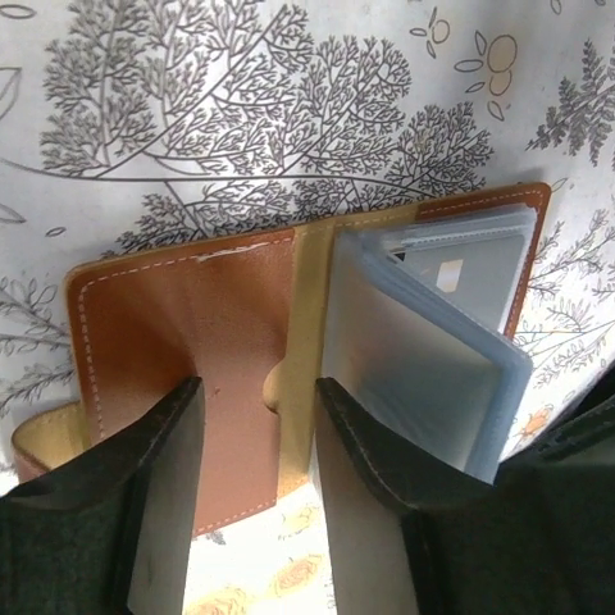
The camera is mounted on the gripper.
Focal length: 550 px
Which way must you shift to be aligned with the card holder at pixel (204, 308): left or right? Easy: left.
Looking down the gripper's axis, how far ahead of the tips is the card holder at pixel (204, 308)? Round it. It's 1 centimetre.
